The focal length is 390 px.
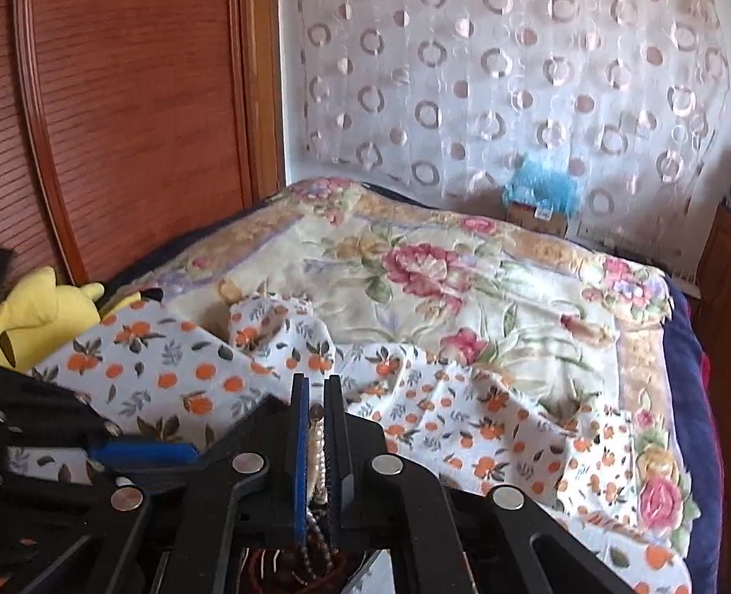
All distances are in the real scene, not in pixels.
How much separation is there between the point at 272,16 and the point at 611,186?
1.97 m

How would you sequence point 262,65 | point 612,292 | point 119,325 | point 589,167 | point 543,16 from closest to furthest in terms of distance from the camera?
point 119,325 < point 612,292 < point 543,16 < point 589,167 < point 262,65

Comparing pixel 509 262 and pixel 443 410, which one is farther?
pixel 509 262

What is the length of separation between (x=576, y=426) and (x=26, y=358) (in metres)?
0.98

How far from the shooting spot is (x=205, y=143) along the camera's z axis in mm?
1065

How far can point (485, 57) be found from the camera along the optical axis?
1.52 meters

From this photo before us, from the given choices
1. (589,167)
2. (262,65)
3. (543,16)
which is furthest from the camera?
(262,65)

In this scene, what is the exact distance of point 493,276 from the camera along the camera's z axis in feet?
3.43

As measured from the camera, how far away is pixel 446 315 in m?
0.90

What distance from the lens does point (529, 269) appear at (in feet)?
3.57

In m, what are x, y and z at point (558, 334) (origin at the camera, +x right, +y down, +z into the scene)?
(0.466, 0.090, 0.850)

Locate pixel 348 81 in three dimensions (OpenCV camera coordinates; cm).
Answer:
(-6.2, -115.4, 185.9)

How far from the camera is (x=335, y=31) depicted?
1.72 m

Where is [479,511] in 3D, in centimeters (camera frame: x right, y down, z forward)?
(2.5, 4.4, 7.0)

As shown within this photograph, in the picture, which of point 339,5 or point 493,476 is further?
point 339,5

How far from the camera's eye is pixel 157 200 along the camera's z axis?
97.1cm

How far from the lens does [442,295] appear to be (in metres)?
0.96

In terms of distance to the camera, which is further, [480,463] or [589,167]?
[589,167]

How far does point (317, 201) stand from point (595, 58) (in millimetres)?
1456

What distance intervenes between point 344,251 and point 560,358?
0.67 metres

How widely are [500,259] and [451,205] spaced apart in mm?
959

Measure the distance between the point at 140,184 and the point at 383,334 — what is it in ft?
2.47

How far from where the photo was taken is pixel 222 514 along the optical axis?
0.204 ft
